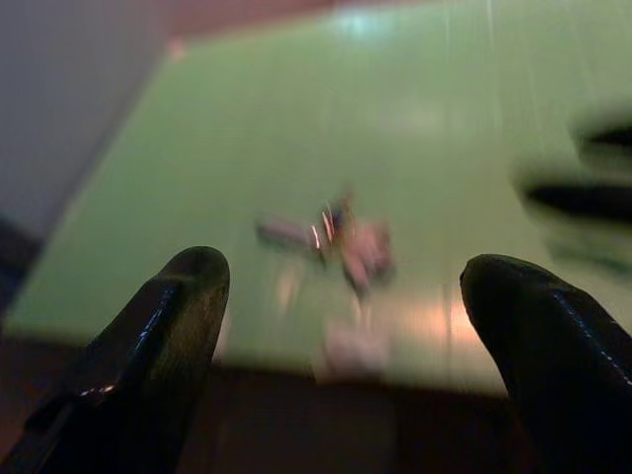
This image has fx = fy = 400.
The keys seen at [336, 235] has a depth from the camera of 13.9 in.
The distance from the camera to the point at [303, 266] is 13.5 in.
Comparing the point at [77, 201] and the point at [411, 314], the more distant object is the point at [77, 201].
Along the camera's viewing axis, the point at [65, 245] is 17.2 in out.
